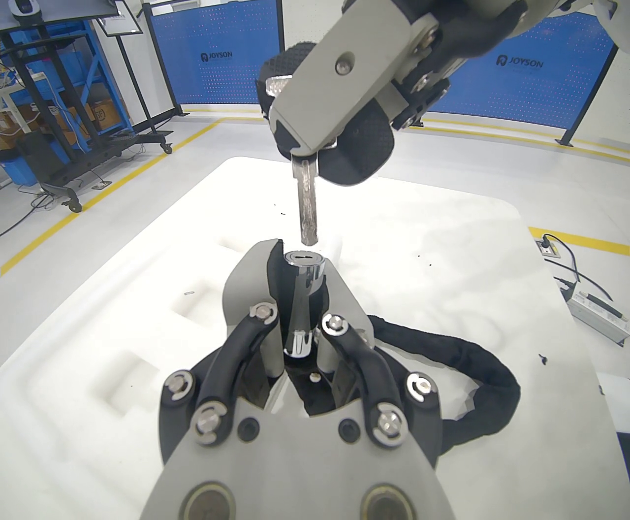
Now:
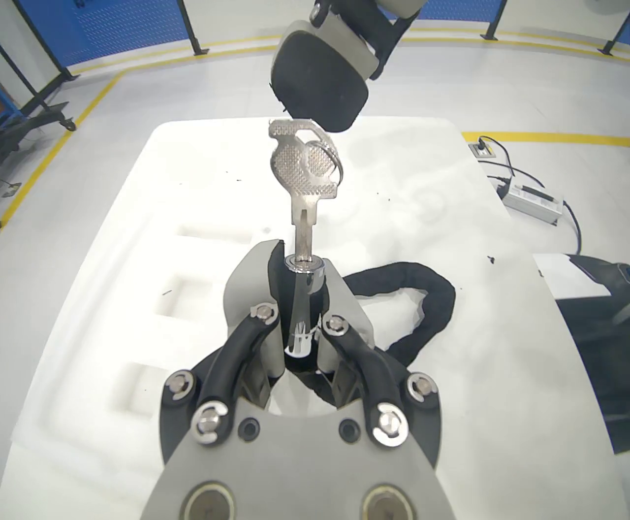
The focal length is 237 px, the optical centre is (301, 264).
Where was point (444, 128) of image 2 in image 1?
[504, 210]
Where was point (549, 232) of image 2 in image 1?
[613, 352]
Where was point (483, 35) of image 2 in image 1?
[558, 140]
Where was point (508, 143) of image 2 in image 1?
[575, 247]
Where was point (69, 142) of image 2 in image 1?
[162, 161]
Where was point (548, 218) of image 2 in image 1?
[613, 336]
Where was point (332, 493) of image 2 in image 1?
on the gripper
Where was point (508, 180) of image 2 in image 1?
[572, 285]
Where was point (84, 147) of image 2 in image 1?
[173, 169]
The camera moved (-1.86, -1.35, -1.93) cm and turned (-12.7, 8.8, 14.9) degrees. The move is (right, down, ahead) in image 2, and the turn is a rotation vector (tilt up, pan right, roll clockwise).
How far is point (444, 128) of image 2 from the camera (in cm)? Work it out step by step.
Same point in image 1: (504, 210)
Lens distortion: too large to triangulate
Estimated depth ≈ 43.3 cm
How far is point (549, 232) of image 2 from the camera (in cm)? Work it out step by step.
Same point in image 1: (613, 352)
Lens distortion: too large to triangulate
Estimated depth ≈ 97.9 cm
